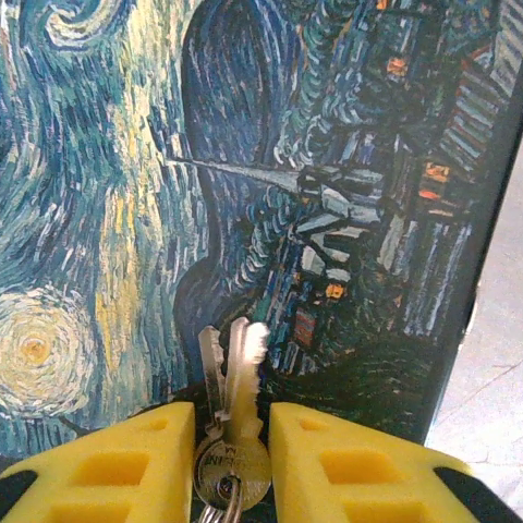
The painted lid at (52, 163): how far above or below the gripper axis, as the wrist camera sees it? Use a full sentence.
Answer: In the end effector frame, the vertical misalignment between the approach axis and the painted lid at (52, 163) is 50 mm up.
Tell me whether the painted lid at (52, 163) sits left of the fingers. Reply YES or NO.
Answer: YES
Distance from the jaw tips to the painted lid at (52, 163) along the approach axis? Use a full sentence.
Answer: Projected onto the approach axis, the distance from the fingertips to the painted lid at (52, 163) comes to 30 mm.
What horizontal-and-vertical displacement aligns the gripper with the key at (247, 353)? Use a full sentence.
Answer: Relative to where the gripper currently aims, the key at (247, 353) lies 3 mm to the right and 14 mm up.
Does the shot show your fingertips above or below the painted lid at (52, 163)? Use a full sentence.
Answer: The fingertips appear below the painted lid at (52, 163) in the shot.
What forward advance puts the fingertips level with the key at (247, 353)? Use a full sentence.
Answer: In the gripper's forward direction, the gap from the tips to the key at (247, 353) measures 7 mm.
